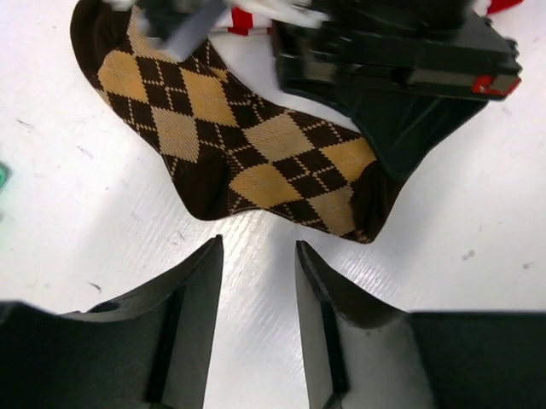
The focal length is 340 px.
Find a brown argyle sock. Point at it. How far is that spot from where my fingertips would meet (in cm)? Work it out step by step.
Where the fingertips would meet: at (258, 246), depth ≈ 14.9 cm
Brown argyle sock: at (240, 152), depth ≈ 24.8 cm
Forward = object depth - fingertip depth = 24.8 - 14.9 = 9.9 cm
Right of the fingertips ≈ -1.8 cm
Down from the fingertips ≈ -5.8 cm
Distance = √(forward² + right² + down²) = √(9.9² + (-1.8)² + (-5.8)²) = 11.6 cm
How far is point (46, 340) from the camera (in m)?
0.04
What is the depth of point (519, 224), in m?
0.24
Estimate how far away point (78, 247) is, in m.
0.26
